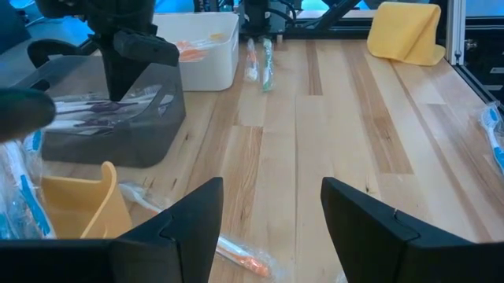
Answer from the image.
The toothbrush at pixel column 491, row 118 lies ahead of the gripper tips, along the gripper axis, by 216 mm.
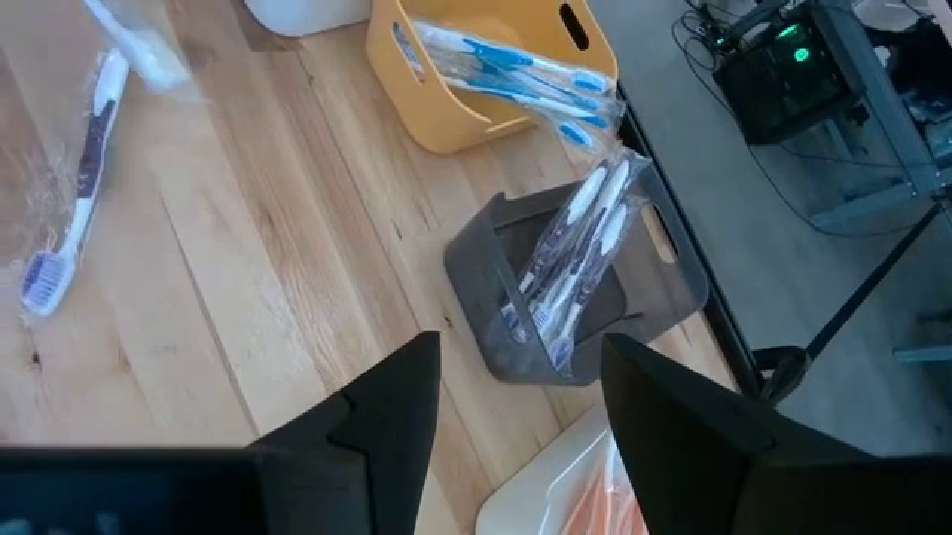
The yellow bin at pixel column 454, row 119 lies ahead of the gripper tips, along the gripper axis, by 263 mm.
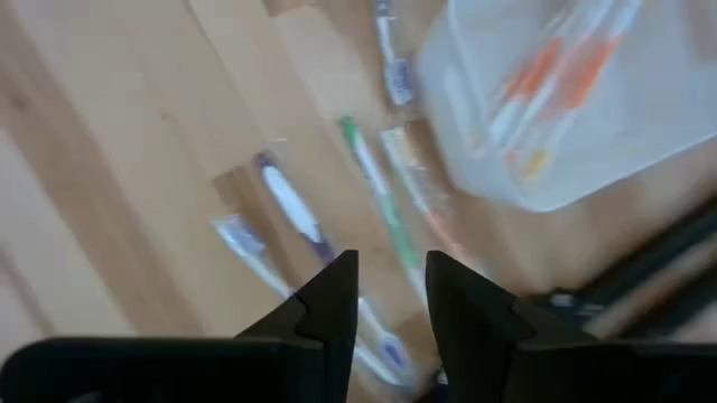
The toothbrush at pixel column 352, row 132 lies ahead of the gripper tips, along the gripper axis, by 167 mm.
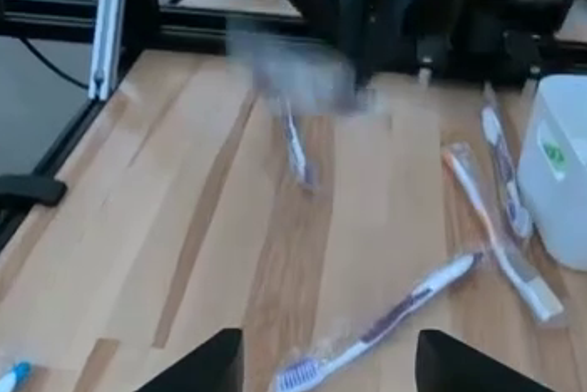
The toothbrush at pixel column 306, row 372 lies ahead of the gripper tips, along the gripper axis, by 186 mm.
